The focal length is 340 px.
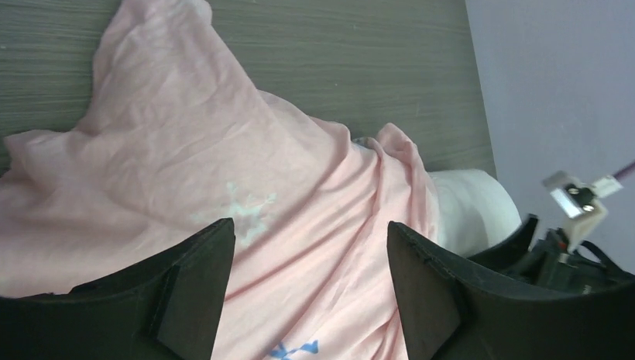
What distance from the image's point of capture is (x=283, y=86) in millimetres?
478

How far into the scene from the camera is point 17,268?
0.21 metres

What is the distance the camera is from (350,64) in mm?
554

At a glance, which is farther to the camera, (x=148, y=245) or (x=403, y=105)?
(x=403, y=105)

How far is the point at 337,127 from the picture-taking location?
1.173 ft

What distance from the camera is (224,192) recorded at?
254mm

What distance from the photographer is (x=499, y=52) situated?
0.75 metres

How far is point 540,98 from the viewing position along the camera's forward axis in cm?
70.3

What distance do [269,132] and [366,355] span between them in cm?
20.0

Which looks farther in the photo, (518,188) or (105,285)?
(518,188)

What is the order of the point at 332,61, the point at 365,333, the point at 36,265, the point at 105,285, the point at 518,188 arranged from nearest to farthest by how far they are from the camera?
the point at 105,285, the point at 36,265, the point at 365,333, the point at 332,61, the point at 518,188

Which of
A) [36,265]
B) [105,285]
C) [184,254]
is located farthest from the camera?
[36,265]

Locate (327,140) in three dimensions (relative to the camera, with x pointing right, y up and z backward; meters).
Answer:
(0.009, 0.039, -0.326)

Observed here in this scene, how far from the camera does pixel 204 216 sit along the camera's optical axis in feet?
0.79

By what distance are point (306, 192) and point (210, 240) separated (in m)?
0.17

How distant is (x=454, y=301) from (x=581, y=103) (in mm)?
768

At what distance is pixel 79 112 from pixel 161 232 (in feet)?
0.68

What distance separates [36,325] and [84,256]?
8.16 inches

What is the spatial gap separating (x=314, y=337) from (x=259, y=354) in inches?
1.69

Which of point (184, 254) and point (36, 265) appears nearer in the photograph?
point (184, 254)

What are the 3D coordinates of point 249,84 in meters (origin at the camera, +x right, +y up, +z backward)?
(-0.061, 0.085, -0.300)

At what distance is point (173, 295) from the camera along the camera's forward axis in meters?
0.08

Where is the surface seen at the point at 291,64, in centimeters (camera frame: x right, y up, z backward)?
(-3.8, 16.8, -49.0)
